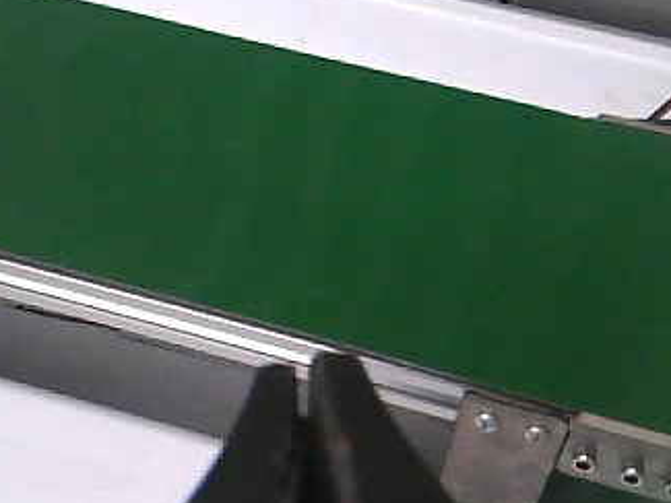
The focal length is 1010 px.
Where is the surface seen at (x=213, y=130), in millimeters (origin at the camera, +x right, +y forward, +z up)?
(-48, 395, 47)

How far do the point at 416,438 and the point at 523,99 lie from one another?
9.72 inches

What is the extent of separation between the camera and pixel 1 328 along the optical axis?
38.1 centimetres

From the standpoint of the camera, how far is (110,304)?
342mm

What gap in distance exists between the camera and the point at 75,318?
0.35 m

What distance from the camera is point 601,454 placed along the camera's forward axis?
32.7cm

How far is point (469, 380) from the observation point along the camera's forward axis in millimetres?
330

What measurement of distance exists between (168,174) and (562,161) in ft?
0.51

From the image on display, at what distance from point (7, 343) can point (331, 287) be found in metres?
0.13

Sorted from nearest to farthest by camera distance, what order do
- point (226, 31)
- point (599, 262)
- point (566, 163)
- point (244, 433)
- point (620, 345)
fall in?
point (244, 433)
point (620, 345)
point (599, 262)
point (566, 163)
point (226, 31)

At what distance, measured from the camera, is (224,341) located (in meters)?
0.34

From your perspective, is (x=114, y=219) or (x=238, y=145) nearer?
(x=114, y=219)

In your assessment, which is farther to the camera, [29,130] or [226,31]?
[226,31]

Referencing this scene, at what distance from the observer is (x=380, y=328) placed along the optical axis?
13.35 inches

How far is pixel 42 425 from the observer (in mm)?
381

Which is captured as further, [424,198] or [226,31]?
[226,31]

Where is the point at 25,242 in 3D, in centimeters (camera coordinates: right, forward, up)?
(-10.6, 34.6, 0.3)

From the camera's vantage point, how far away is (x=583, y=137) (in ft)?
1.36

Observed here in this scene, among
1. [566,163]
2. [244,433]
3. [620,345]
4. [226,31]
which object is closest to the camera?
[244,433]

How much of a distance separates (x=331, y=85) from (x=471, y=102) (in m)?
0.06

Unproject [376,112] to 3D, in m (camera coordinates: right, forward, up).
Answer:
(0.017, 0.413, 0.057)

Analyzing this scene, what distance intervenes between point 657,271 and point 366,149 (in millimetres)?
116

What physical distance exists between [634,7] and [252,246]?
334mm
